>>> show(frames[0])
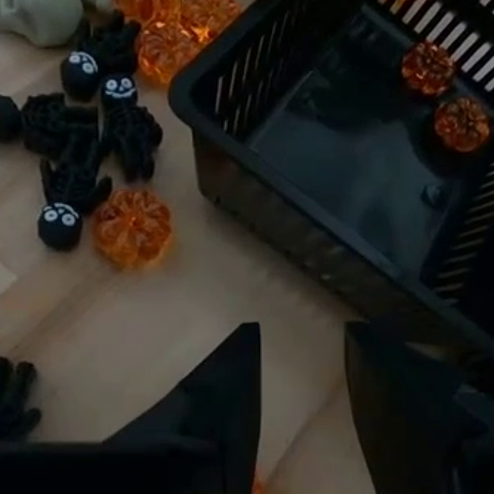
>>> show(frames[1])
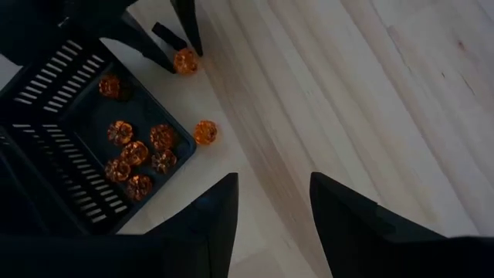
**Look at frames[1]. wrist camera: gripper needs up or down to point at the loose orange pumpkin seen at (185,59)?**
up

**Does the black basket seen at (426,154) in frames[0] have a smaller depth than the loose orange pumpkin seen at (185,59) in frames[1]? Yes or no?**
yes

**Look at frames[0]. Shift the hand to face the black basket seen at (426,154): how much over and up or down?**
0.057 metres right, 0.028 metres up

